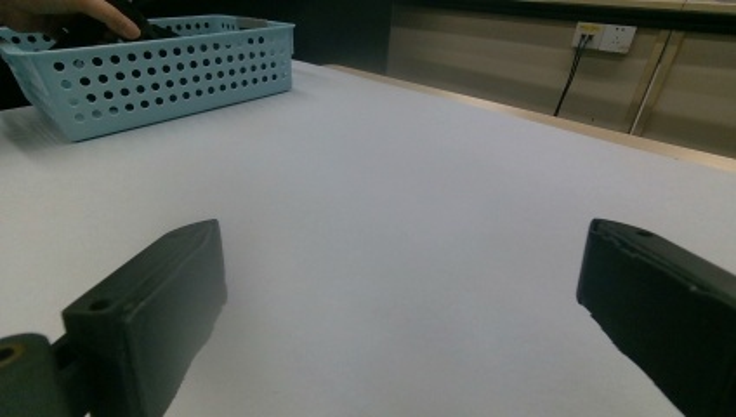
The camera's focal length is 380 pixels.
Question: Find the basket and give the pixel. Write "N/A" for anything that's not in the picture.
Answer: (176, 79)

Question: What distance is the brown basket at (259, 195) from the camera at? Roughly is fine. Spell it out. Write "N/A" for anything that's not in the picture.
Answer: N/A

